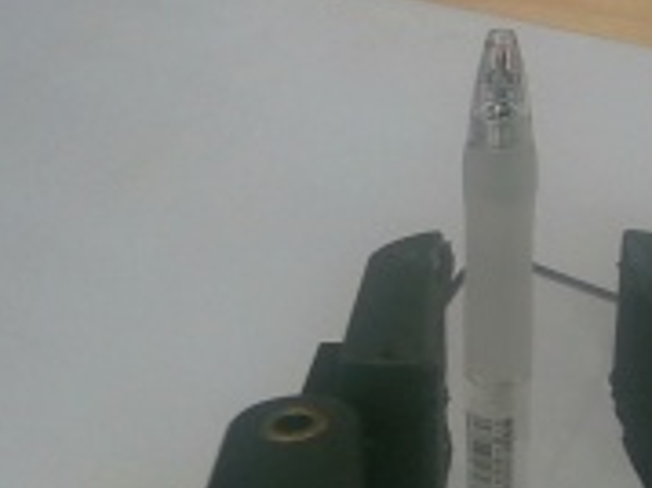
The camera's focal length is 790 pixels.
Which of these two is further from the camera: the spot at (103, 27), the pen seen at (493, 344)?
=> spot at (103, 27)
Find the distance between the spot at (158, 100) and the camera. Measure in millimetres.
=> 375
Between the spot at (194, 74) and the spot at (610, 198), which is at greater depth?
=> spot at (194, 74)
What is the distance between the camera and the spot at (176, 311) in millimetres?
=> 285
